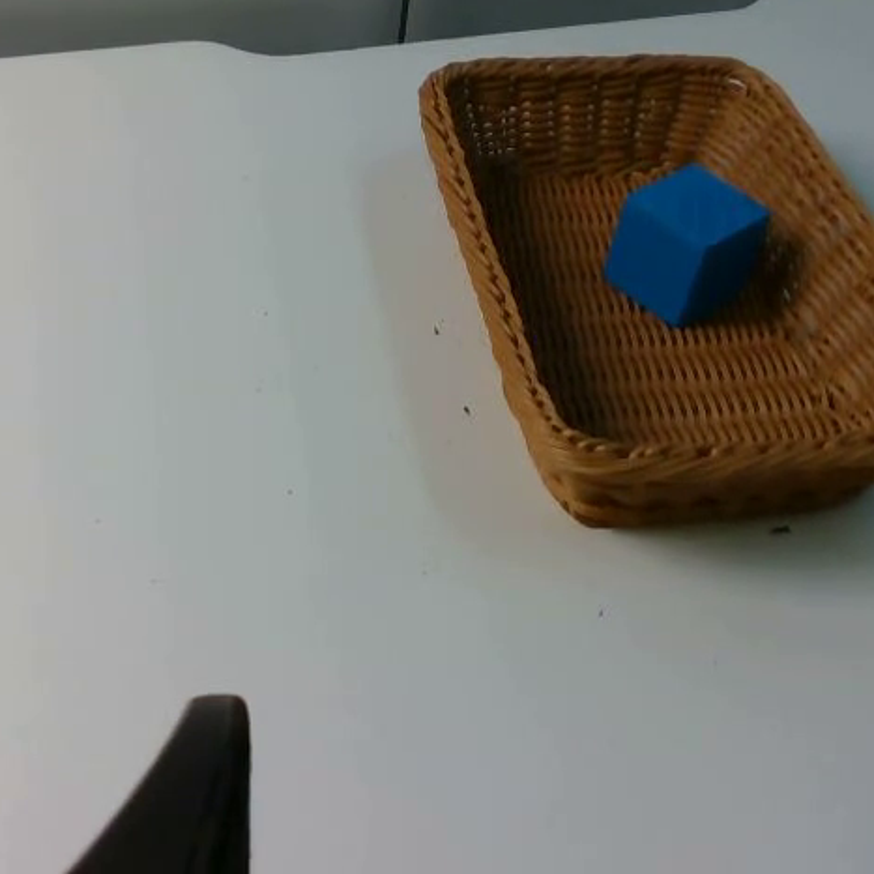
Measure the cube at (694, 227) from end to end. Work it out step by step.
Real size ≈ 6.7 cm
Opposite edges: (644, 307), (723, 183)
Size in pixels = √((723 - 644)² + (307 - 183)²) = 147 px
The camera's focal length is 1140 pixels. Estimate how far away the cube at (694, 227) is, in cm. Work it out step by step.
Distance from the camera = focal length · real size / size in pixels = 1140 · 6.7 / 147 = 52.0 cm
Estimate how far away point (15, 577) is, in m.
0.467
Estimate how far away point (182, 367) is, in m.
0.549
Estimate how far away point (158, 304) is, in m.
0.579
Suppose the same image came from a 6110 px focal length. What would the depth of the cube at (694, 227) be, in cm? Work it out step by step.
Distance from the camera = focal length · real size / size in pixels = 6110 · 6.7 / 147 = 278.5 cm
